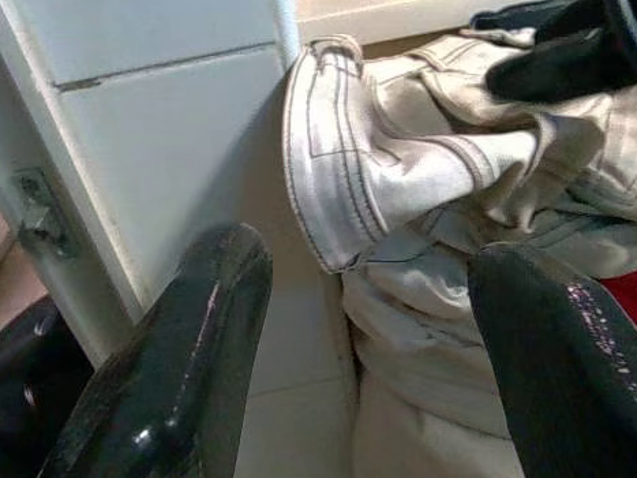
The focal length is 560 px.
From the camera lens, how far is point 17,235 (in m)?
0.33

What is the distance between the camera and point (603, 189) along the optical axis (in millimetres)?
286

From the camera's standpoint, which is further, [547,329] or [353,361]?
[353,361]

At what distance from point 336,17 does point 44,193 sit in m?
0.41

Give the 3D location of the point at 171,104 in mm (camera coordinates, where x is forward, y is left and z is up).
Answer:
(306, 82, 75)

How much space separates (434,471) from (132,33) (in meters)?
0.31

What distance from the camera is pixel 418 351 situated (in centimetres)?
34.2

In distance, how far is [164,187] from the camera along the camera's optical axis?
339 millimetres

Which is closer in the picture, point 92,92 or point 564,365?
point 564,365

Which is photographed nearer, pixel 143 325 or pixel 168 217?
pixel 143 325

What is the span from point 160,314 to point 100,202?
11.28 inches

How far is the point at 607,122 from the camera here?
29.1 cm

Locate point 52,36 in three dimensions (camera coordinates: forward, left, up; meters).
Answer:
(0.271, 0.132, 0.101)

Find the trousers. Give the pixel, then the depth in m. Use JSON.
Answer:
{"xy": [424, 156], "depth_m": 0.256}

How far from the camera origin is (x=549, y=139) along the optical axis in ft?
0.84

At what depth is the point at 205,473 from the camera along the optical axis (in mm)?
65

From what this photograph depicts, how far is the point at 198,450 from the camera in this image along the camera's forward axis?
0.06 metres

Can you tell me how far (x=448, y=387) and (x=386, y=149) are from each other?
15.3 centimetres
